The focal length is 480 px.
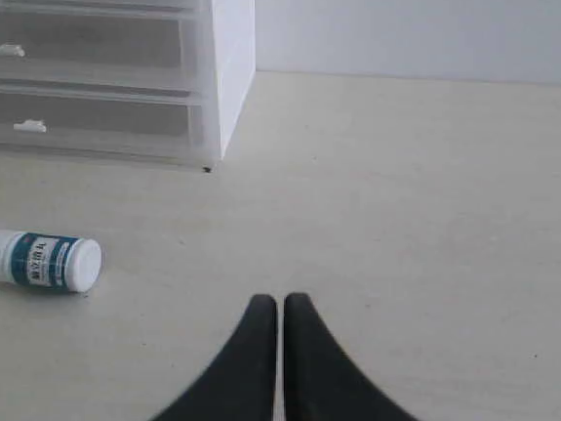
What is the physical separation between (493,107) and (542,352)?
1.158ft

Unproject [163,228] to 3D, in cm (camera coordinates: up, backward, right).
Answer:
(-1.4, -39.1, -9.5)

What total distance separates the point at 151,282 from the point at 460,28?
1.571 feet

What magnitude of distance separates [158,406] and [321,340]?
0.697 ft

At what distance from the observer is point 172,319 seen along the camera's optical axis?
31.9 cm

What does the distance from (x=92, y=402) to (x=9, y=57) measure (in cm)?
30.1

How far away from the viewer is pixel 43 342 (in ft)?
1.00

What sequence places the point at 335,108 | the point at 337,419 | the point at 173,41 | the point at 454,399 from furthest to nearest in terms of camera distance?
the point at 335,108 > the point at 173,41 > the point at 454,399 > the point at 337,419

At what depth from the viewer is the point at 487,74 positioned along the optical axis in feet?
2.03

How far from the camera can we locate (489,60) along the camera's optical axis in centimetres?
60.6

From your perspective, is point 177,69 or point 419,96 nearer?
point 177,69

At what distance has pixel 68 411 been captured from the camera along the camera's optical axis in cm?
27.0

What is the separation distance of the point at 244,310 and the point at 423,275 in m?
0.13

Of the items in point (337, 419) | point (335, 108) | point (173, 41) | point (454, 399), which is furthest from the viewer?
point (335, 108)

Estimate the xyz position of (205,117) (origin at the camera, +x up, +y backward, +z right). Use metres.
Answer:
(0.085, -0.440, -0.069)

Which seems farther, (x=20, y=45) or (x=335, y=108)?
(x=335, y=108)

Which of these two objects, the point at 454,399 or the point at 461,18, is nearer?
the point at 454,399

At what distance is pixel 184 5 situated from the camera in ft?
1.24

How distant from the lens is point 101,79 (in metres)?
0.42

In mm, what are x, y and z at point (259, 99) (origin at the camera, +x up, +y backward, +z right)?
(135, -580, -26)

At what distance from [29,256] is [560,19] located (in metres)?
0.61

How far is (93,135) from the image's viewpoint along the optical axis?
451 millimetres

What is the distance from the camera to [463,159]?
47.9cm
